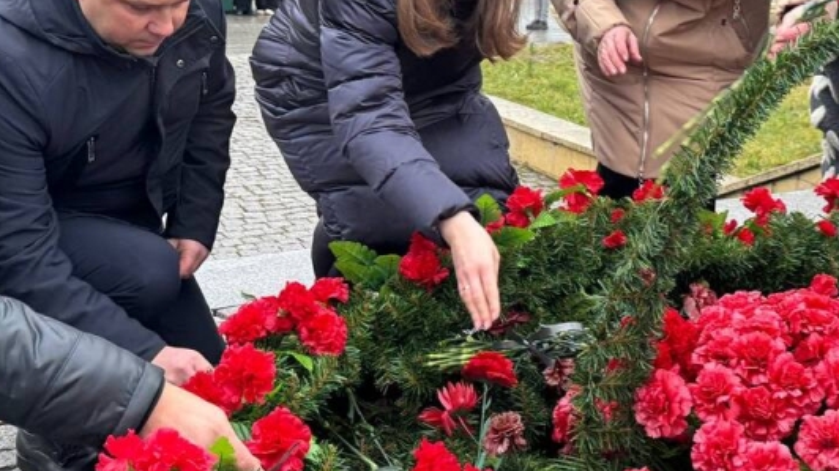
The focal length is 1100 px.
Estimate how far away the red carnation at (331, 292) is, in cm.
192.6
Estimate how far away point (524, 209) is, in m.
2.334
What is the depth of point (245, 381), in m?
1.638
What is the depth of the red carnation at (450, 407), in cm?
179.3
